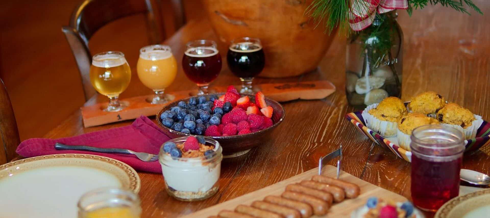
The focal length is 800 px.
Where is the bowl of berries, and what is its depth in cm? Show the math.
Pixel: (224, 119)
Edge pixels: (157, 118), (281, 120)
Span in pixels = √((281 - 157)² + (120 - 118)²) = 124 px
Real span ≈ 19.4 cm
Distance = focal length × real span / span in pixels = 800 × 19.4 / 124 = 125.2 cm
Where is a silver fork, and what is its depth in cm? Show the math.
Pixel: (108, 150)
Edge pixels: (54, 144), (157, 157)
Span in pixels = √((157 - 54)² + (157 - 144)²) = 104 px
Real span ≈ 15.9 cm
Distance = focal length × real span / span in pixels = 800 × 15.9 / 104 = 122.3 cm
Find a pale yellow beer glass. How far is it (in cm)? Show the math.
Pixel: (157, 70)
Edge pixels: (155, 44), (159, 103)
Span in pixels = √((159 - 155)² + (103 - 44)²) = 59 px
Real span ≈ 10.8 cm
Distance = focal length × real span / span in pixels = 800 × 10.8 / 59 = 146.4 cm
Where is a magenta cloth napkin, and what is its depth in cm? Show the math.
Pixel: (109, 139)
Edge pixels: (17, 148), (169, 139)
Span in pixels = √((169 - 17)² + (148 - 139)²) = 152 px
Real span ≈ 24.3 cm
Distance = focal length × real span / span in pixels = 800 × 24.3 / 152 = 127.9 cm
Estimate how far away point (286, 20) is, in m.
1.496
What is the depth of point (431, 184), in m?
1.036
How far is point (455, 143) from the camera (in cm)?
101.6
